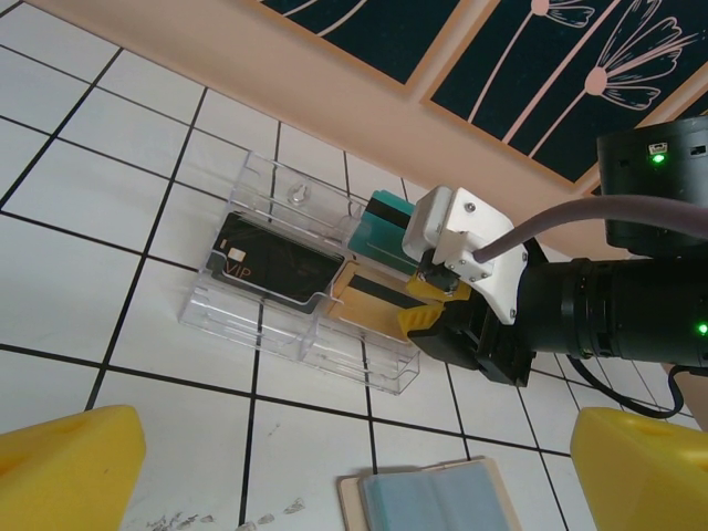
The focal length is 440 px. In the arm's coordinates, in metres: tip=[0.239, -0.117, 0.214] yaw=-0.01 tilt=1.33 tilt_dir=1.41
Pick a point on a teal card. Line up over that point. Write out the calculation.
Teal card: pixel (382, 232)
Where the gripper would land: below the picture
Error right in the picture ≈ 0.091 m
Error up in the picture ≈ 0.244 m
Picture right, in the arm's axes = (cos(yaw), sin(yaw)) = (cos(-0.01), sin(-0.01)) = (1.000, -0.010)
Picture up, in the arm's axes = (-sin(yaw), cos(yaw)) = (0.010, 1.000)
Move = error right · picture right + error up · picture up = 0.091 · (1.000, -0.010) + 0.244 · (0.010, 1.000) = (0.093, 0.243) m
New position = tip + move = (0.239, -0.117) + (0.093, 0.243) = (0.332, 0.126) m
Distance to move = √(0.093² + 0.243²) = 0.260 m
Already lined up (within 0.02 m)? 0.260 ≥ 0.02, so no
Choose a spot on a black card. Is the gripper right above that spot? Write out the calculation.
Black card: pixel (277, 271)
Where the gripper would land: below the picture
Error right in the picture ≈ 0.021 m
Error up in the picture ≈ 0.197 m
Picture right, in the arm's axes = (cos(yaw), sin(yaw)) = (cos(-0.01), sin(-0.01)) = (1.000, -0.010)
Picture up, in the arm's axes = (-sin(yaw), cos(yaw)) = (0.010, 1.000)
Move = error right · picture right + error up · picture up = 0.021 · (1.000, -0.010) + 0.197 · (0.010, 1.000) = (0.023, 0.197) m
New position = tip + move = (0.239, -0.117) + (0.023, 0.197) = (0.262, 0.080) m
Distance to move = √(0.023² + 0.197²) = 0.198 m
Lined up (within 0.02 m)? 0.198 ≥ 0.02, so no
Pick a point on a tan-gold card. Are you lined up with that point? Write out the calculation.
Tan-gold card: pixel (371, 304)
Where the gripper would land: below the picture
Error right in the picture ≈ 0.103 m
Error up in the picture ≈ 0.198 m
Picture right, in the arm's axes = (cos(yaw), sin(yaw)) = (cos(-0.01), sin(-0.01)) = (1.000, -0.010)
Picture up, in the arm's axes = (-sin(yaw), cos(yaw)) = (0.010, 1.000)
Move = error right · picture right + error up · picture up = 0.103 · (1.000, -0.010) + 0.198 · (0.010, 1.000) = (0.105, 0.197) m
New position = tip + move = (0.239, -0.117) + (0.105, 0.197) = (0.344, 0.080) m
Distance to move = √(0.105² + 0.197²) = 0.223 m
Lined up (within 0.02 m)? 0.223 ≥ 0.02, so no
